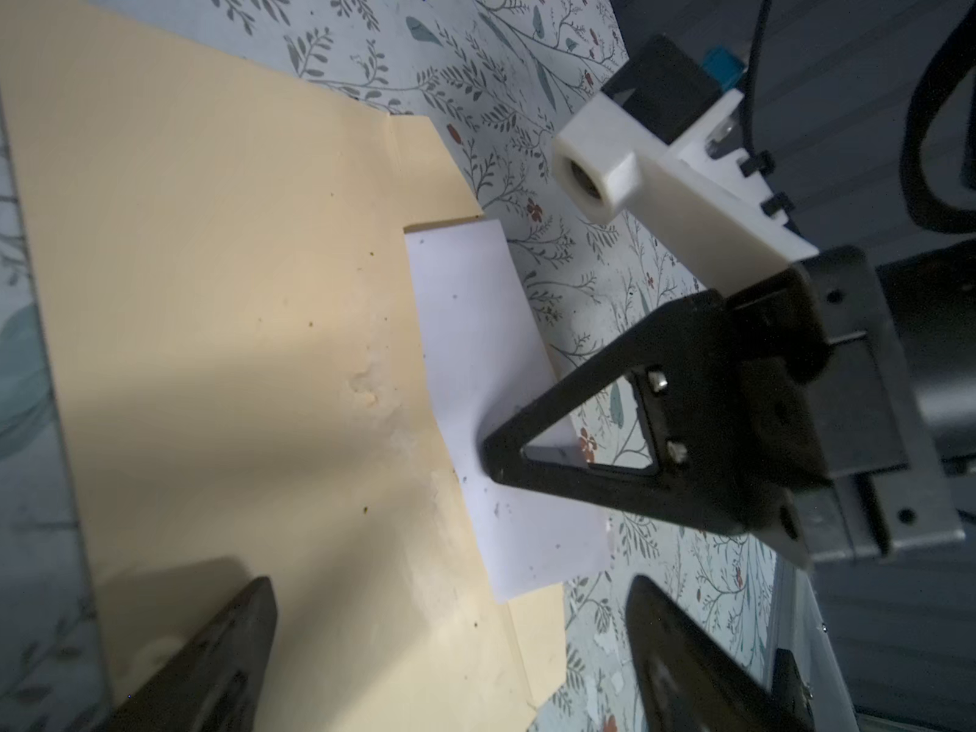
> A robot ignoring depth compares the image sizes of the envelope at pixel (211, 285) and the letter at pixel (472, 354). Would it underestimate or overestimate the true size of the envelope at pixel (211, 285) relative to the letter at pixel (472, 354)?
overestimate
> After exchanging the positions of the letter at pixel (472, 354) and the envelope at pixel (211, 285), would the camera see the envelope at pixel (211, 285) as the more distant of the two?
yes
> Shifting the gripper to the camera's left: is that moving closer to the envelope at pixel (211, 285)?
yes
> During a right-to-left gripper sweep in the camera's view, is the envelope at pixel (211, 285) reached before or after the gripper's present spot?
after
